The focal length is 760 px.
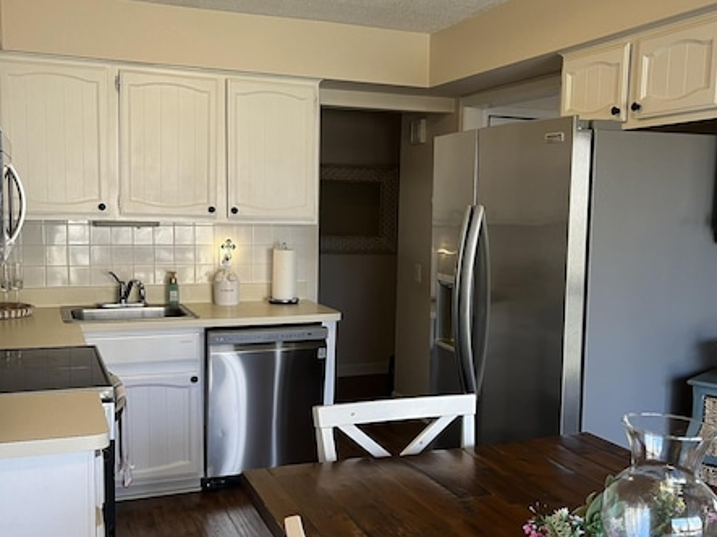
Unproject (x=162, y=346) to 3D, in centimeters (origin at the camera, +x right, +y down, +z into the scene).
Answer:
(-93, 37, 363)

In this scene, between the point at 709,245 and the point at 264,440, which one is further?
the point at 264,440

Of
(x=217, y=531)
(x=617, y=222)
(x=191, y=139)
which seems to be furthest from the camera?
(x=191, y=139)

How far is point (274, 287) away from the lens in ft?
14.4

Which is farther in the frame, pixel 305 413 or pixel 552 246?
pixel 305 413

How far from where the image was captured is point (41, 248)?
4061 mm

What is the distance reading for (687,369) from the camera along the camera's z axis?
2.87 m

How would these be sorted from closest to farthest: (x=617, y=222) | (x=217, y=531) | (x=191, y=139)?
(x=617, y=222) → (x=217, y=531) → (x=191, y=139)

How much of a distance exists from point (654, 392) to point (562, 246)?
2.21 feet

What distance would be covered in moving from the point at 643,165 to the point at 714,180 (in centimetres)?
31

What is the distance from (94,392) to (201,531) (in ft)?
4.28

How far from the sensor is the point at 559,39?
3.40 metres

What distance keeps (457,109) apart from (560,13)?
1503mm

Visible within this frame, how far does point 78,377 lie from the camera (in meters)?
2.50

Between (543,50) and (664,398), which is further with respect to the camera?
(543,50)

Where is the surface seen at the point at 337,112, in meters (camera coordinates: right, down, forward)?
(-0.17, -1.26, 6.21)

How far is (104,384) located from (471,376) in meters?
1.45

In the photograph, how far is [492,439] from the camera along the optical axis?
3.08m

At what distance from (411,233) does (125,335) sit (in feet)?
7.94

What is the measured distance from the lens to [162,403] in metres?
3.66

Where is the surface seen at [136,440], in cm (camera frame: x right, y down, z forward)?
(-105, 82, 360)

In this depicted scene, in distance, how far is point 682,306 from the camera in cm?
285

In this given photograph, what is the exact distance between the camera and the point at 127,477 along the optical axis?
8.54ft
